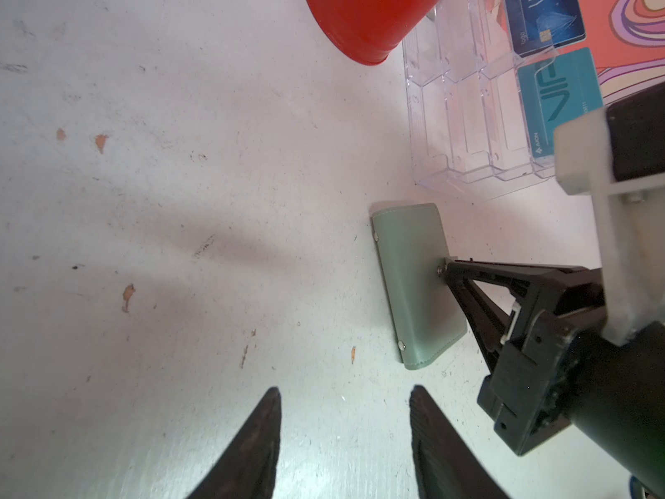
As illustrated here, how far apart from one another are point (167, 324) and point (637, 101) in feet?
0.673

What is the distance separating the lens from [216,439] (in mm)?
131

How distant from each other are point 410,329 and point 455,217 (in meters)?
0.134

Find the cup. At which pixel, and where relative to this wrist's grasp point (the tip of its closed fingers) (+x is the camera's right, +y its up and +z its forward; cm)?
(368,26), offset (2.2, 20.2, 10.6)

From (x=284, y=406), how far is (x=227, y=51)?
190mm

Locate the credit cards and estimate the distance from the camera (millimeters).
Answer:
(562,86), 228 millimeters

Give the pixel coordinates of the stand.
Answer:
(463, 108)

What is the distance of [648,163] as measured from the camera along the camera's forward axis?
94 millimetres

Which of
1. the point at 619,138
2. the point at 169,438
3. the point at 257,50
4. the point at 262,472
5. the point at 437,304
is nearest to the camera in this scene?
the point at 262,472

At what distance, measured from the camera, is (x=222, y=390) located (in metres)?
0.136

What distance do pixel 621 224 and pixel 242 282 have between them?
0.168 meters

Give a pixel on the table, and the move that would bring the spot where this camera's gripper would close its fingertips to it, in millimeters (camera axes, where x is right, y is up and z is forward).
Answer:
(161, 216), offset (-83, 64, 39)

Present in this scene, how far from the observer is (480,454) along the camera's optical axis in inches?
9.11

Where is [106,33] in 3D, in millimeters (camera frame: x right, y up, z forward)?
(-105, 94, 134)

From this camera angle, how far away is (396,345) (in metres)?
0.199

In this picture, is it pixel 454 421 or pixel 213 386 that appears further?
pixel 454 421

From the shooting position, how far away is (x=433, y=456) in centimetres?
7.1

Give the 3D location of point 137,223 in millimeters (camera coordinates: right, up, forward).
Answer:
(-86, 11, 128)

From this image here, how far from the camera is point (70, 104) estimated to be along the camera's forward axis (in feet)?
0.401

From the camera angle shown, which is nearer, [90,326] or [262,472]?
[262,472]

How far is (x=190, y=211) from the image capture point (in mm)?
141
